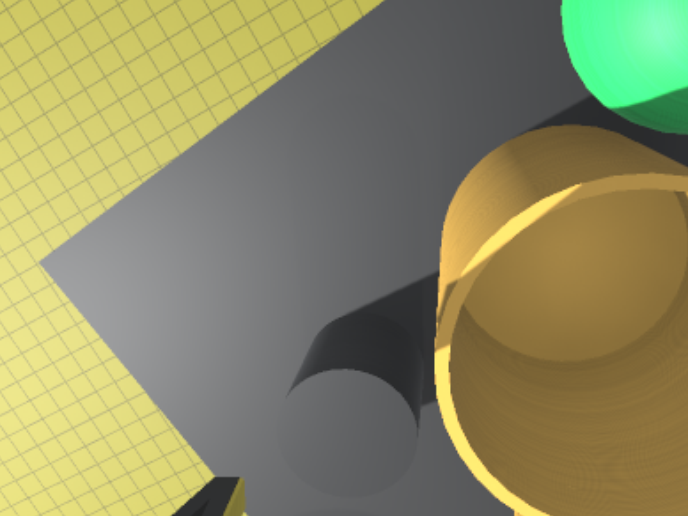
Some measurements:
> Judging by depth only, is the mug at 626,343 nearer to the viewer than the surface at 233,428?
yes
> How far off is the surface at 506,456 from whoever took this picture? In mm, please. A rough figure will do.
~167 millimeters
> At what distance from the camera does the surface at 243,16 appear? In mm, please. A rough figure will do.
~224 millimeters
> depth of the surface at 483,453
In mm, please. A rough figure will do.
~158 millimeters
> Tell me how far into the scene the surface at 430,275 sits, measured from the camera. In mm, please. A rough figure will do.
~238 millimeters
